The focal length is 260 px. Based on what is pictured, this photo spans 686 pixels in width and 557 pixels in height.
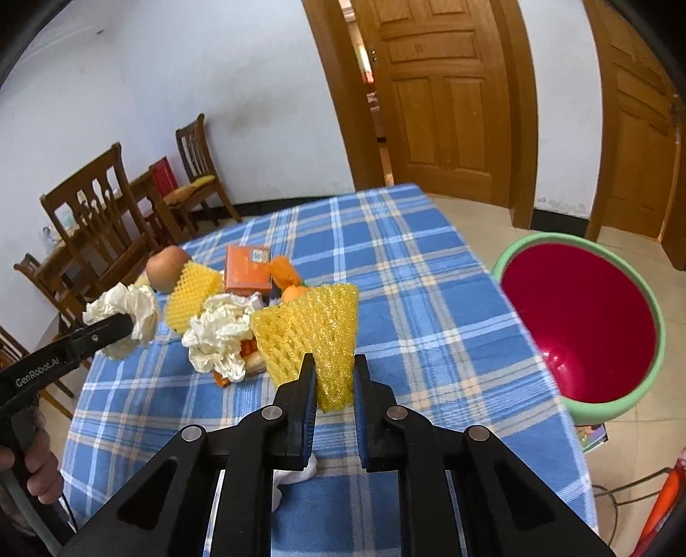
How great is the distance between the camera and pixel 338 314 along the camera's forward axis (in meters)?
0.143

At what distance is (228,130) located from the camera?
1.410 m

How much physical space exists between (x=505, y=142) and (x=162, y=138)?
8.052 feet

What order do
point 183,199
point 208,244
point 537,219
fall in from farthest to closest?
point 183,199 → point 537,219 → point 208,244

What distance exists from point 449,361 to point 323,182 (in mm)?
1499

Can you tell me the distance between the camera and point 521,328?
180 mm

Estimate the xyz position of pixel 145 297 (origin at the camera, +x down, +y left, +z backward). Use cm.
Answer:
(0.3, 14.1, -15.9)

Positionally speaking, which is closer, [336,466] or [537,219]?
[336,466]

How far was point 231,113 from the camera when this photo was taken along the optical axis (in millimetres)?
1305

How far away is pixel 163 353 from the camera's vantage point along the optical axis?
257mm

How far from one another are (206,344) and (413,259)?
0.216 m

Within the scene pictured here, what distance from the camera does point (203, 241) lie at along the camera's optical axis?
0.453 metres

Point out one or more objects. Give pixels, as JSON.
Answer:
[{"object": "yellow foam fruit net", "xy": [313, 330]}]

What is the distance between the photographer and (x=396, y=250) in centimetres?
29.3

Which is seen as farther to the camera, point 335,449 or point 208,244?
point 208,244

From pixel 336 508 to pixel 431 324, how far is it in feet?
0.516

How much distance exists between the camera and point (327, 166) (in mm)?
1395

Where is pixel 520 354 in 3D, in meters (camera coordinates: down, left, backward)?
(0.047, -0.140, -0.164)
